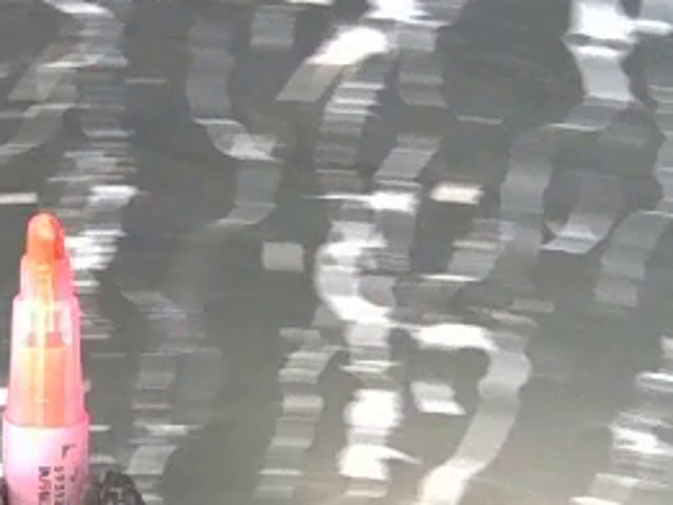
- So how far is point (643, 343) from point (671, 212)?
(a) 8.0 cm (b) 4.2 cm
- b
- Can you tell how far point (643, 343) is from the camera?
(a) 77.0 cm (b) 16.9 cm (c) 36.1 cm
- c
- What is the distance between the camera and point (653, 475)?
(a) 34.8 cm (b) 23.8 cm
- a
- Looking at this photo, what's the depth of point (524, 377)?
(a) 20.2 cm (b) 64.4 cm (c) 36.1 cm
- c
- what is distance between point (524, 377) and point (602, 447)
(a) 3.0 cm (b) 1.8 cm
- a
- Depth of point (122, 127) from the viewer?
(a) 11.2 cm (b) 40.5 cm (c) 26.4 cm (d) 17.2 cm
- b
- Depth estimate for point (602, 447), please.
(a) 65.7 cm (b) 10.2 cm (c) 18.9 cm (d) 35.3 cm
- d
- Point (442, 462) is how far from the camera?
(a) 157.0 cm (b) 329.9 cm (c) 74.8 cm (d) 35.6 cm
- d
